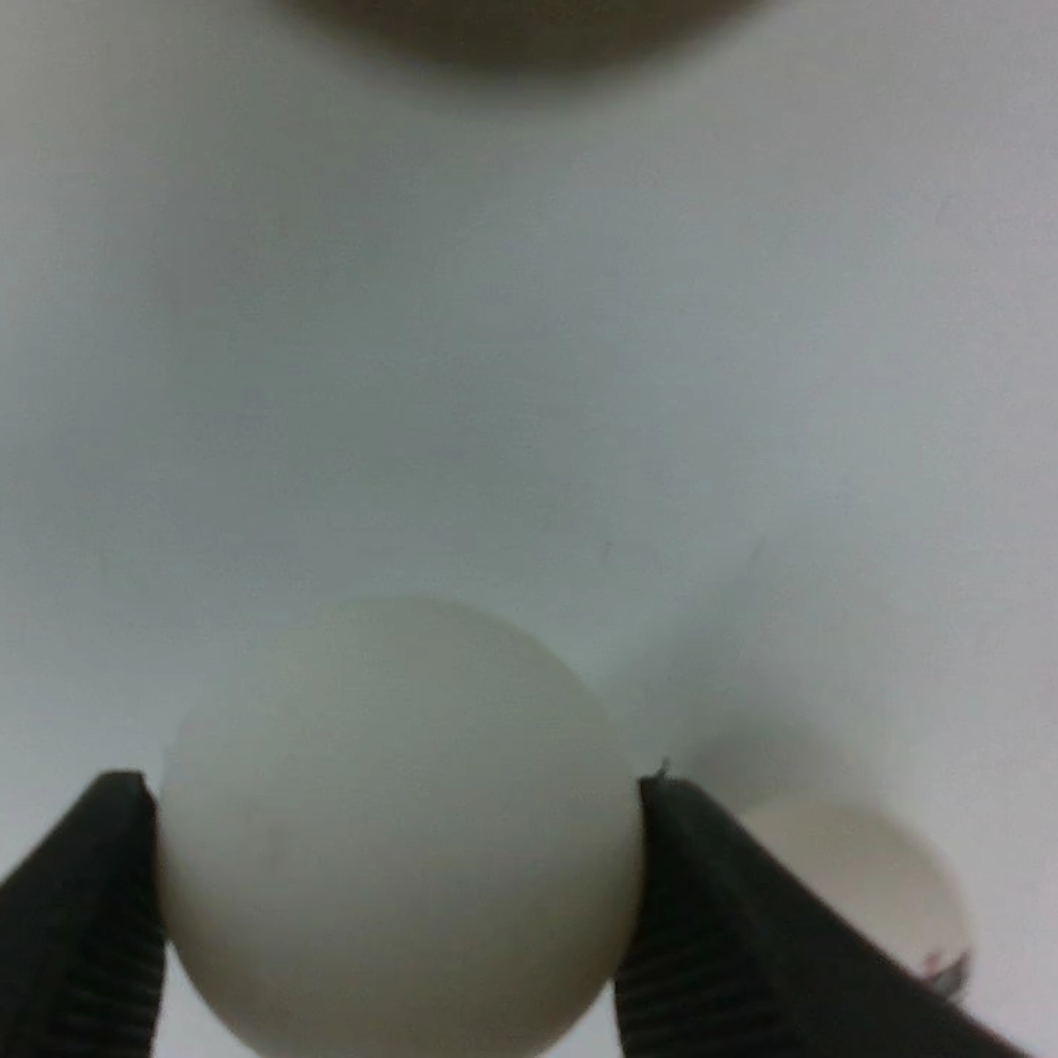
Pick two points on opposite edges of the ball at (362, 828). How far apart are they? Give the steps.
Real size ~ 3.8 cm
Edge pixels: (159, 828), (641, 828)
Size in the image = 641 - 159 = 482 px
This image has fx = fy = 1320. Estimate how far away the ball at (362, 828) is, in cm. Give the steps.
Distance from the camera = focal length * real size / size in the image = 1320 * 3.8 / 482 = 10.4 cm
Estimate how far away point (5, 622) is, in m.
0.181
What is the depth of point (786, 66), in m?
0.197
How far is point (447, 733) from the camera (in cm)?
9.9
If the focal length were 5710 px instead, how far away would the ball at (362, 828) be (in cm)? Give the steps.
Distance from the camera = focal length * real size / size in the image = 5710 * 3.8 / 482 = 45.0 cm
